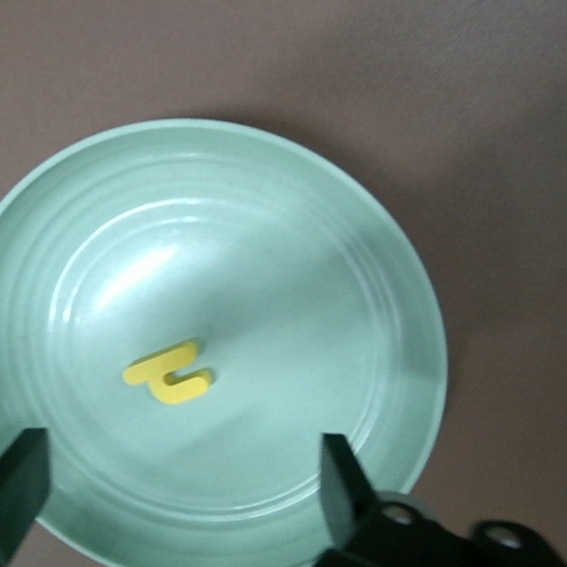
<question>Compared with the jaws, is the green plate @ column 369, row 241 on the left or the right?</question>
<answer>right</answer>
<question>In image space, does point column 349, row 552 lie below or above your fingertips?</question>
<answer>below</answer>
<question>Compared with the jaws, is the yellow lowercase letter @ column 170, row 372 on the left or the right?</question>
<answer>left</answer>
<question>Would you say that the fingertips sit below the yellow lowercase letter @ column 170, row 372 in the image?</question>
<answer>yes</answer>
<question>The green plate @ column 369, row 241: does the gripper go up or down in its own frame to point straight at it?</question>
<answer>up</answer>
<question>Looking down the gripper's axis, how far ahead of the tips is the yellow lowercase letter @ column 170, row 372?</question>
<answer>59 mm</answer>
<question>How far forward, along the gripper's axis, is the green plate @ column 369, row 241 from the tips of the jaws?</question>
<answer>33 mm</answer>
